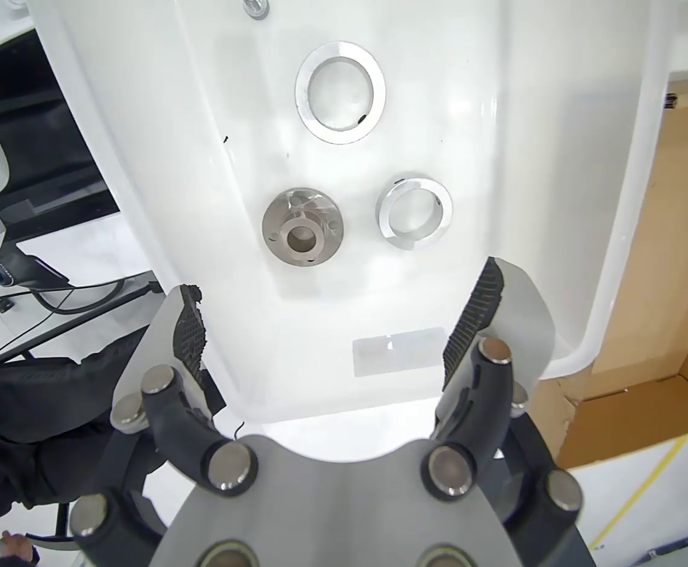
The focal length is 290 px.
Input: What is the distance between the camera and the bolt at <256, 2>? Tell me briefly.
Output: Roughly 14 centimeters.
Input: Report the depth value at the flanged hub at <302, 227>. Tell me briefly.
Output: 20 centimeters.
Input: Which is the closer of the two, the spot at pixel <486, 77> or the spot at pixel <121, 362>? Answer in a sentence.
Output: The spot at pixel <486, 77> is nearer.
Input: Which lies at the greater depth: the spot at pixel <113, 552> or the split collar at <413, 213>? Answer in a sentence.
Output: The split collar at <413, 213> sits farther back.
